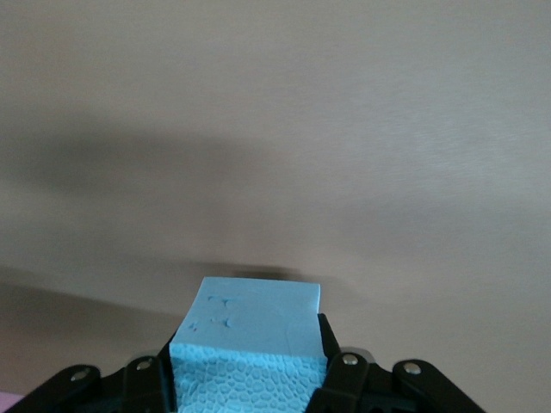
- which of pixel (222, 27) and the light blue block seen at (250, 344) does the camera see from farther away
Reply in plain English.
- Comparing the light blue block seen at (250, 344) and pixel (222, 27), the more distant object is pixel (222, 27).
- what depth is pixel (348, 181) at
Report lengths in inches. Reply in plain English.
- Pixel (348, 181) sits 7.4 inches from the camera.
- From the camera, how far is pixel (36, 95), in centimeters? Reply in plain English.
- Pixel (36, 95) sits 17.3 centimeters from the camera.
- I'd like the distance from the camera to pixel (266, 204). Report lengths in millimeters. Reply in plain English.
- The depth of pixel (266, 204) is 190 millimeters.
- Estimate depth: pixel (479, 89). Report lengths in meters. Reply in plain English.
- In camera coordinates, pixel (479, 89) has a depth of 0.178 meters.
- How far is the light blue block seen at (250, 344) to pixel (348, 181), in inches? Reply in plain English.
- A straight line from the light blue block seen at (250, 344) to pixel (348, 181) would be 4.2 inches long.
